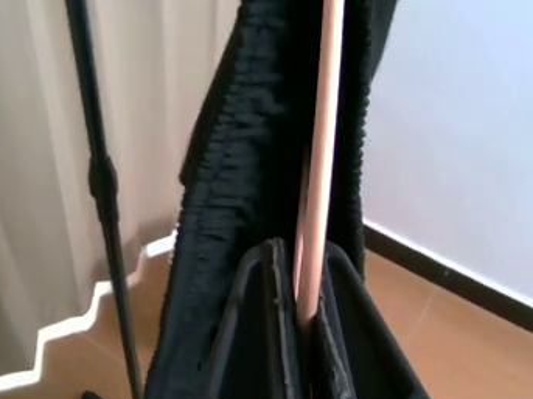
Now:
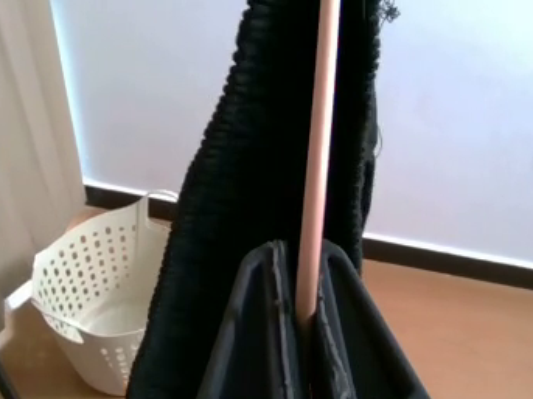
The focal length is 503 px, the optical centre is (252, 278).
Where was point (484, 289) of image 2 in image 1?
out of view
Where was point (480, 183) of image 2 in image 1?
out of view
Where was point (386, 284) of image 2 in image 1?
[517, 351]
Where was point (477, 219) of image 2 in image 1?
out of view
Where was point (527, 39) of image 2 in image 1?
out of view
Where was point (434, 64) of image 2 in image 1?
out of view
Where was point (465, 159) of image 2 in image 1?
out of view
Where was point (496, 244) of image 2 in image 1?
out of view
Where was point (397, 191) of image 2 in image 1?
out of view
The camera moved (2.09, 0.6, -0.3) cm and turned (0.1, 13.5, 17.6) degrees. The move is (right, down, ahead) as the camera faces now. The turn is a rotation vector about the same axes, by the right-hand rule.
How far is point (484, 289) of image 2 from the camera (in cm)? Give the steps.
In image 1: out of view, so can't triangulate
Depth ≈ 163.7 cm
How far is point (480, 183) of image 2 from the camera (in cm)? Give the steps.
In image 1: out of view, so can't triangulate
Depth ≈ 146.4 cm
